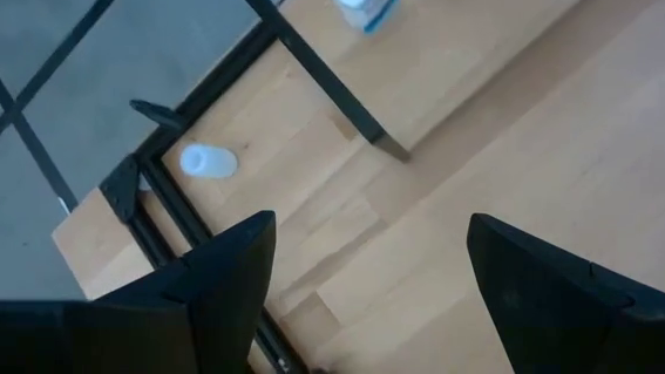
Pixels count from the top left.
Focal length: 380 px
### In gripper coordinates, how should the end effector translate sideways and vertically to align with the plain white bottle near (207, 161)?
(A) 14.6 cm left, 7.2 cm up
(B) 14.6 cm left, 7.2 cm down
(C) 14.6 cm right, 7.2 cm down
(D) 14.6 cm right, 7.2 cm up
B

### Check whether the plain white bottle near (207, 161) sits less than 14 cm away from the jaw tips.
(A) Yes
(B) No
B

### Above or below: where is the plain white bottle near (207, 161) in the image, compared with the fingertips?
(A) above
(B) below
A

